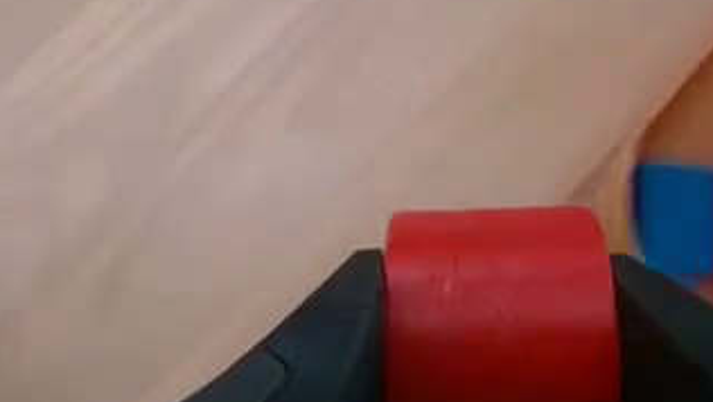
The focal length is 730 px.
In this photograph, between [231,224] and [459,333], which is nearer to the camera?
[459,333]

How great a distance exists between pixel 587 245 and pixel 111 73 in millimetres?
163

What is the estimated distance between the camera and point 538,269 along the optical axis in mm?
95

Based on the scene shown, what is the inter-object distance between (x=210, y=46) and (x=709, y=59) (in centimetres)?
15.1

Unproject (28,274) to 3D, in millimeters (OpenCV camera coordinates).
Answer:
(-91, 20, 212)

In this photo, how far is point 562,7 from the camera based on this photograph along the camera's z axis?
0.218 m

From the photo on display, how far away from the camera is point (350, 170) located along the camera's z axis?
215 mm

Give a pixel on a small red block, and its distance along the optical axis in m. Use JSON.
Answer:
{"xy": [502, 330], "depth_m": 0.093}

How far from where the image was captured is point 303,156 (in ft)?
0.705

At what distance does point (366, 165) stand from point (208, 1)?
6.8cm

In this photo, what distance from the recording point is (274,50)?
21.7cm

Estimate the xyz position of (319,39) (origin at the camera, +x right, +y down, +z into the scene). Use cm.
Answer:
(-1.1, -4.8, 21.7)

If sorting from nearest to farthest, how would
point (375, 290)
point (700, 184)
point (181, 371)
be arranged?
1. point (375, 290)
2. point (700, 184)
3. point (181, 371)

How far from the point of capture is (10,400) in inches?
8.28

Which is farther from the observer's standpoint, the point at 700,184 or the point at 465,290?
the point at 700,184

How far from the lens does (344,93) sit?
0.708 ft

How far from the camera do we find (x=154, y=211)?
0.701ft

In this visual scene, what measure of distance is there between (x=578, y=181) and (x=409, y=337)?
0.135m
